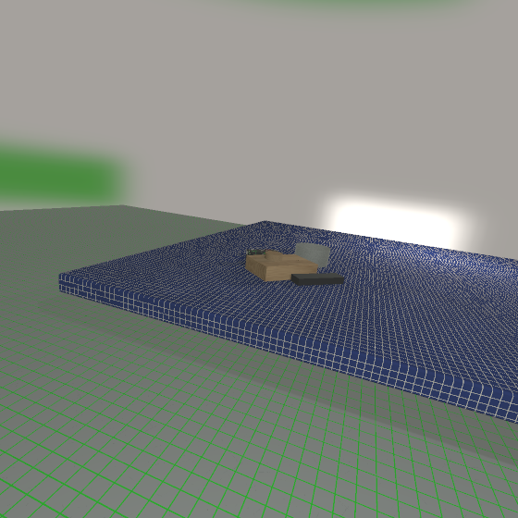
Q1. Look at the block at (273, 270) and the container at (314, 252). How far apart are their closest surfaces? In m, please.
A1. 0.027

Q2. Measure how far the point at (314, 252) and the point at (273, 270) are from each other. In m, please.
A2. 0.155

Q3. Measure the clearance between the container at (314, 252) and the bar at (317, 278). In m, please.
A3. 0.076

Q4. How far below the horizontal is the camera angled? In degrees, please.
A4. 14

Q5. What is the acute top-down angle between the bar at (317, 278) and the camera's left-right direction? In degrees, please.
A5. 24

